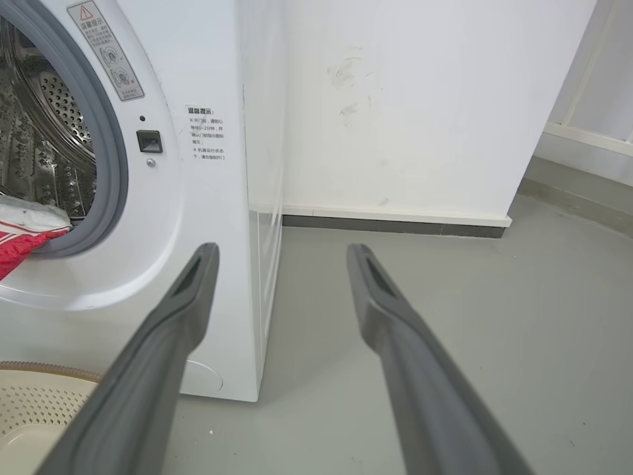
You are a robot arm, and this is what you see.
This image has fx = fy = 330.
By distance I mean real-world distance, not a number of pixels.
- Please determine how far apart the point at x=81, y=225 and the point at x=609, y=433 are. Round it.
- 88 centimeters
- So how far is the point at x=117, y=210 from the point at x=258, y=269? Round it.
- 19 centimeters
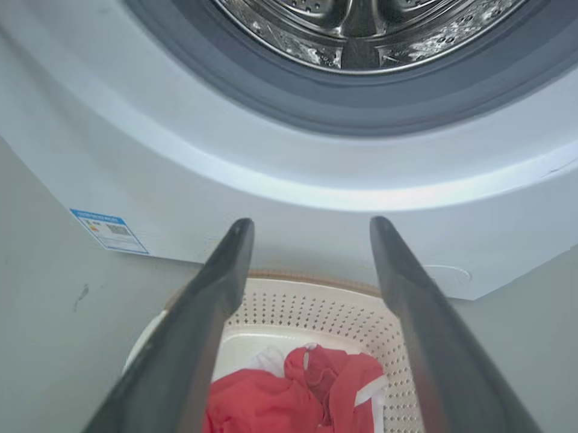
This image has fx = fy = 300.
- Please determine how far apart the point at x=503, y=252 and the point at x=399, y=158 are. Round it.
- 20 centimeters
- So how far is the point at x=100, y=84 from the point at x=413, y=113? Round it.
- 25 centimeters
